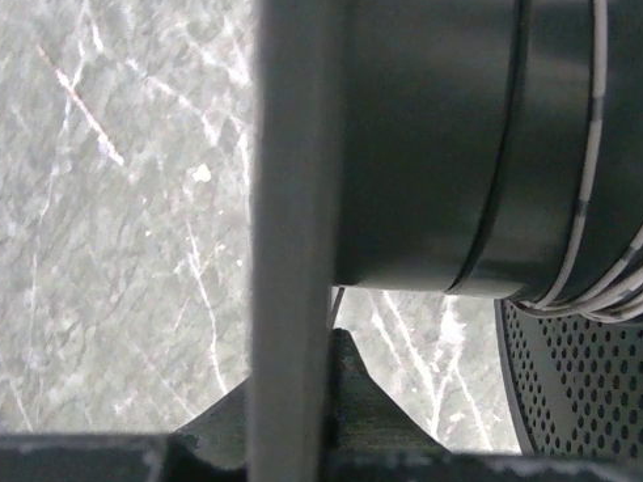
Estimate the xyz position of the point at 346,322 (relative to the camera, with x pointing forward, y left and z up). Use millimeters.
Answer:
(346, -16, -51)

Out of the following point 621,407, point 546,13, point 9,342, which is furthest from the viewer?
point 9,342

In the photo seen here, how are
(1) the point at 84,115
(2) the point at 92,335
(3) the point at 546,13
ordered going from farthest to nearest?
1. (2) the point at 92,335
2. (1) the point at 84,115
3. (3) the point at 546,13

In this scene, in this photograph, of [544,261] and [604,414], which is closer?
[544,261]

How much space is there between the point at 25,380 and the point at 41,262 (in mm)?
112

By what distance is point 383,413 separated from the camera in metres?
0.087

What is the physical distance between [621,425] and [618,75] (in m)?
0.068

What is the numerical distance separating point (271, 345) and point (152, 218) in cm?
37.3

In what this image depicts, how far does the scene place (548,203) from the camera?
0.288 feet

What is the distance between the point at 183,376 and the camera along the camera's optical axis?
1.340 ft

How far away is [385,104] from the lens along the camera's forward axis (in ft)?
0.272

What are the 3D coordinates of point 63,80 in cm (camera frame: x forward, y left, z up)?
(40.8, 18.0, 11.2)

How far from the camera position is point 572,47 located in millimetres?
82

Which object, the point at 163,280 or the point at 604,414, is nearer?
the point at 604,414

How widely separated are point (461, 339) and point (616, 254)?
23.4 cm

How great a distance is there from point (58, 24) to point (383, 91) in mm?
391

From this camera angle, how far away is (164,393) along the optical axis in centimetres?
42.0

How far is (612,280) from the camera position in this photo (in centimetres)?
9.8

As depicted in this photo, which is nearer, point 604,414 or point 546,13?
point 546,13

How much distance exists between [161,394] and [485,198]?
38.3cm

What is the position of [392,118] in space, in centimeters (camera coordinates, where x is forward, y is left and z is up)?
(8.3, -1.0, 1.8)

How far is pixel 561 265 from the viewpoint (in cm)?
9.5

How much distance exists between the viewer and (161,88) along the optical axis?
373 millimetres
